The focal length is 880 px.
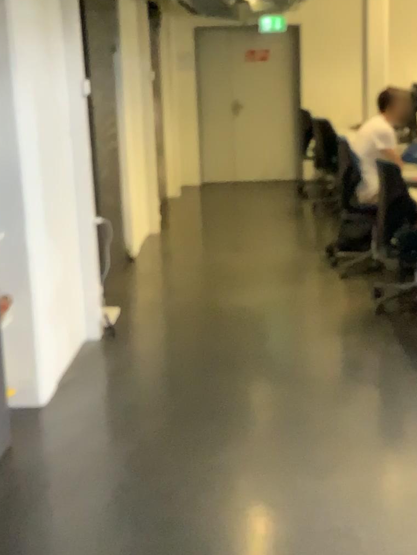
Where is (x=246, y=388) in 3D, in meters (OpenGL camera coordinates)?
(0.18, -0.54, -4.29)

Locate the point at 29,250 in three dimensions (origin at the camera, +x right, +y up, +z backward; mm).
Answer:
(-823, 128, -4088)

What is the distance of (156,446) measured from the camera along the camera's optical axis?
3.72 meters

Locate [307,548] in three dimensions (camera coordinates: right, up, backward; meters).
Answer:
(0.33, -0.89, -2.92)

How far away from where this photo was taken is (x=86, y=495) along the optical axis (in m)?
3.35

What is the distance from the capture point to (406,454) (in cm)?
353

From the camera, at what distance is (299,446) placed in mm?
3651

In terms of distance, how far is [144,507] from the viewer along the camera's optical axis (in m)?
3.23

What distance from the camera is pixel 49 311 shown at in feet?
14.6

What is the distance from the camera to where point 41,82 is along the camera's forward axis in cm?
418

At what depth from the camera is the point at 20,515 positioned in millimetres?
3222

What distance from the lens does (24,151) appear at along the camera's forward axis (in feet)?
13.0
